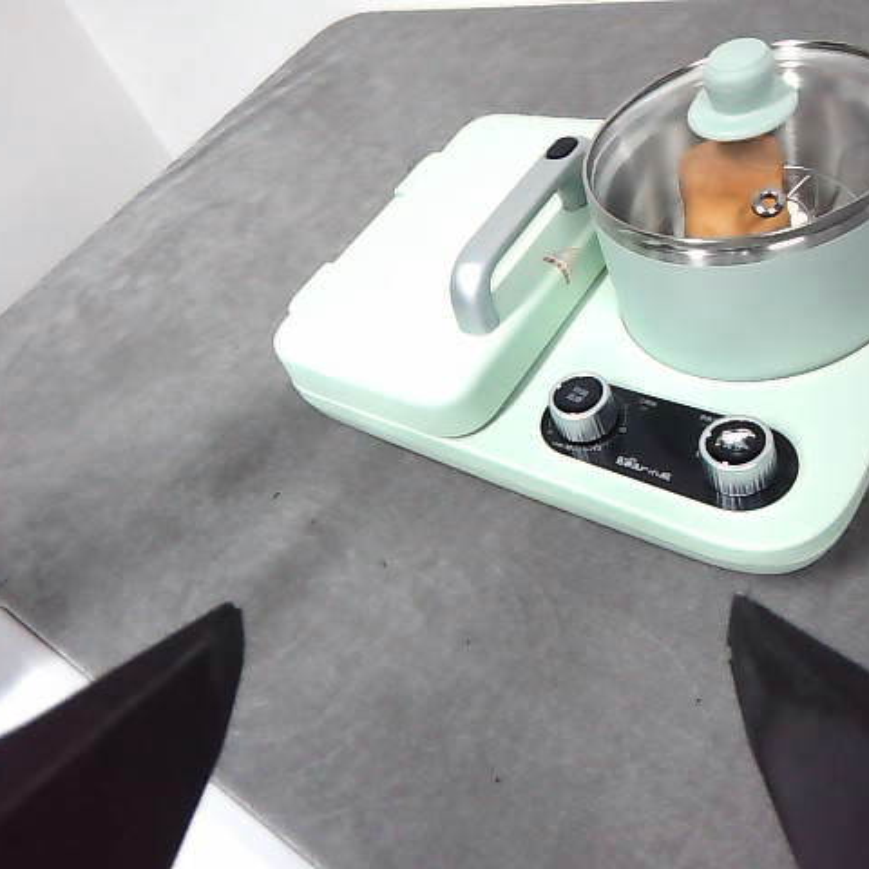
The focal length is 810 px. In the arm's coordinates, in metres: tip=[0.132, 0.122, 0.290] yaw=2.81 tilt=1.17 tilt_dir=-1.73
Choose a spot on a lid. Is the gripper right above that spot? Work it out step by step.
Lid: at (846, 109)
Spot straight below the gripper: below the image
Gap right in the image ≈ 0.140 m
Gap up in the image ≈ 0.340 m
Image right, in the arm's axes = (cos(yaw), sin(yaw)) = (cos(2.81), sin(2.81)) = (-0.946, 0.326)
Image up, in the arm's axes = (-sin(yaw), cos(yaw)) = (-0.326, -0.946)
Move = gap right · image right + gap up · image up = 0.140 · (-0.946, 0.326) + 0.340 · (-0.326, -0.946) = (-0.243, -0.276) m
New position = tip + move = (0.132, 0.122) + (-0.243, -0.276) = (-0.111, -0.154) m
Distance to move = √((-0.243)² + (-0.276)²) = 0.368 m
Lined up (within 0.02 m)? 0.368 ≥ 0.02, so no
